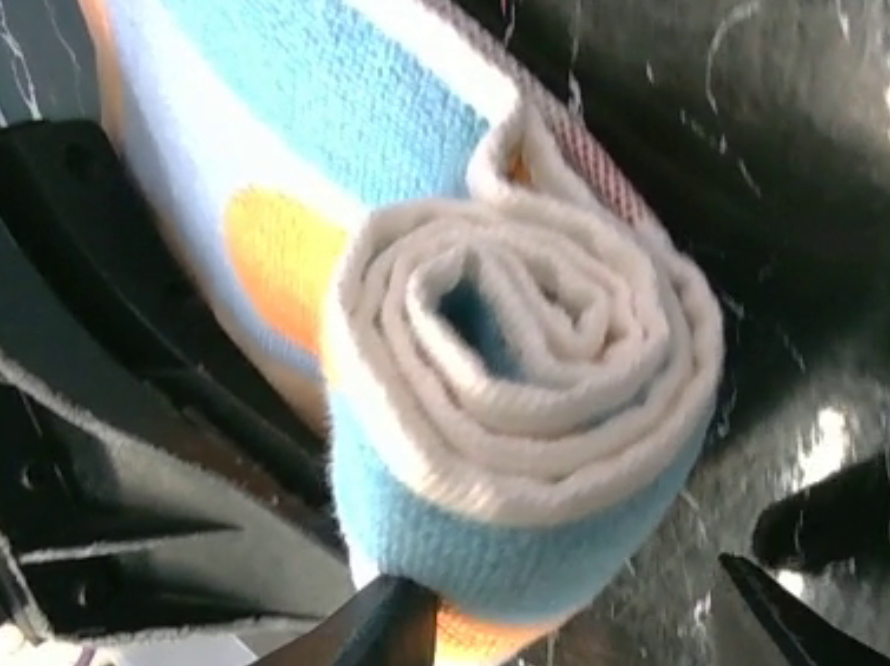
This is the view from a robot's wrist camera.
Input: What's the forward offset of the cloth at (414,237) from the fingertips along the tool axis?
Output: 14 mm
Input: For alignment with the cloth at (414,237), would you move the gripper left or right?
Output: Left
